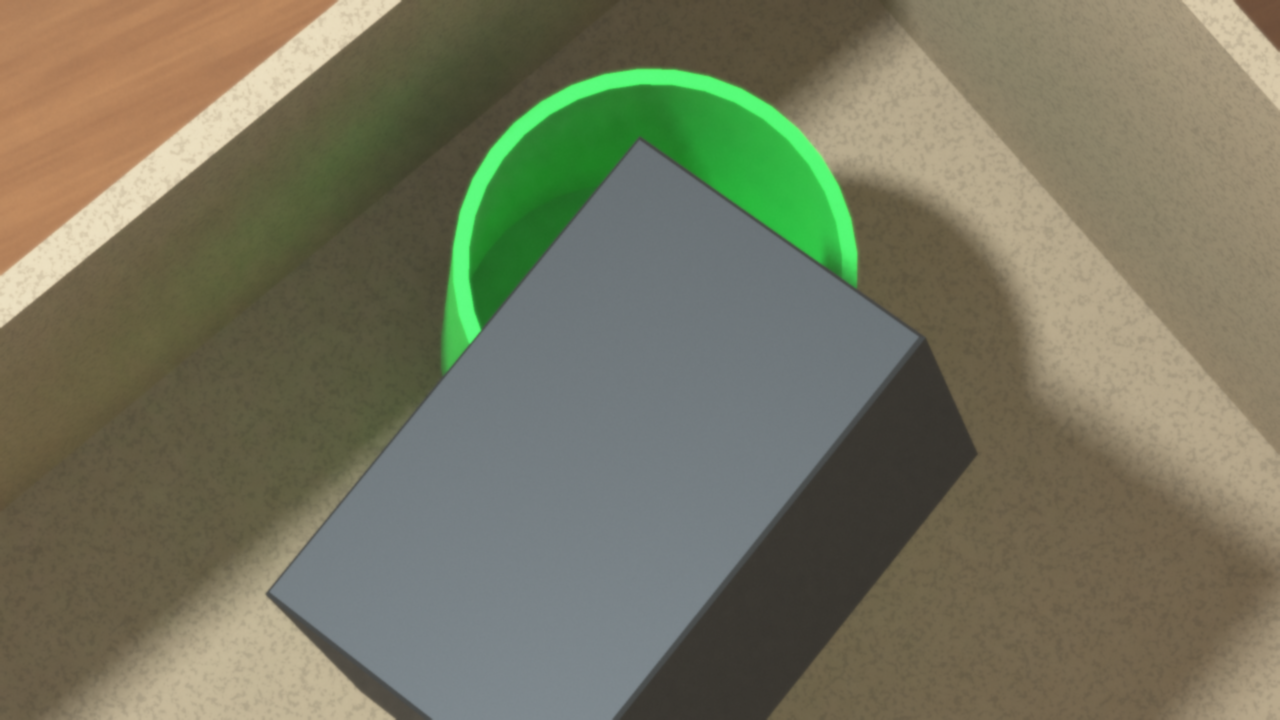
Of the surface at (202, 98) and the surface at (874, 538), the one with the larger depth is the surface at (202, 98).
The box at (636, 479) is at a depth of 840 millimeters.
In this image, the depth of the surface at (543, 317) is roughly 854 millimeters.
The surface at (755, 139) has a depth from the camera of 950 millimeters.
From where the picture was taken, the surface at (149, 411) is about 1013 millimeters away.
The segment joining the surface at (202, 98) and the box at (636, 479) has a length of 226 millimeters.
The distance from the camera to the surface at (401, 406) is 1017 millimeters.
